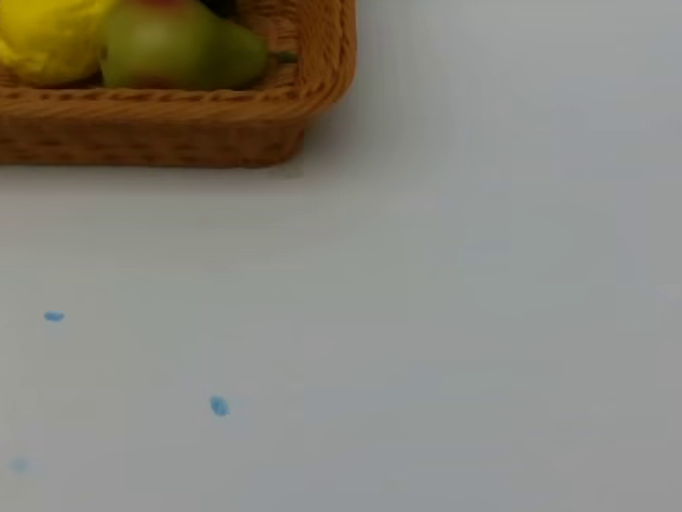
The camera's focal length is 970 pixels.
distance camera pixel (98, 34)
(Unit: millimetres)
Around 540 millimetres.

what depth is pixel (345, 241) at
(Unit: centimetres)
Around 51.3 centimetres.

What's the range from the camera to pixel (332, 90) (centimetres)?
Around 49.1 centimetres.

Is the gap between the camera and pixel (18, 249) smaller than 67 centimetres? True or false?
True.

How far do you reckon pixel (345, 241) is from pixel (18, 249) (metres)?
Around 0.171 metres.

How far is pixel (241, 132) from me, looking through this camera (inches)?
Around 20.2 inches.

